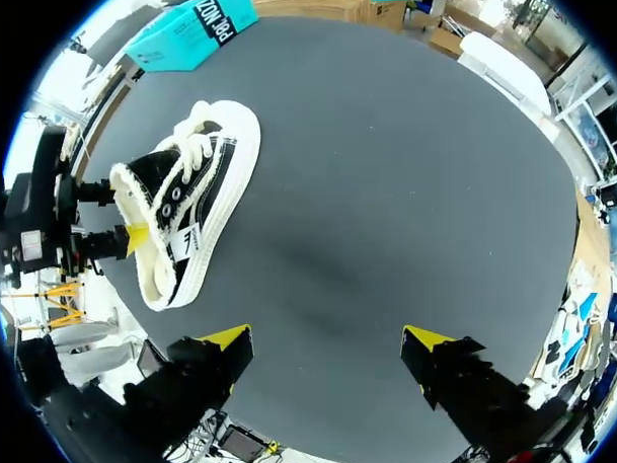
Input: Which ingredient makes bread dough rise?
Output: Yeast
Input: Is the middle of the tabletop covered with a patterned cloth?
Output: No, the middle of the tabletop is bare and plain dark grey.
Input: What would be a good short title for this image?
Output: Robot grippers at work with a sneaker
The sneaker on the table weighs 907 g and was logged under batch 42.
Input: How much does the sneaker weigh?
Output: The sneaker weighs 907 g.
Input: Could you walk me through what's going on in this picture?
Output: A black and white sneaker lies on its side on a dark grey round-edged table, with a black gripper at its opening on the left. Two more black jaws with yellow tips reach in from the bottom of the view. A teal box and a cluttered workspace are visible around the table.
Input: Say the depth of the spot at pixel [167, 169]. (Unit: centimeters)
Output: 15.1 centimeters
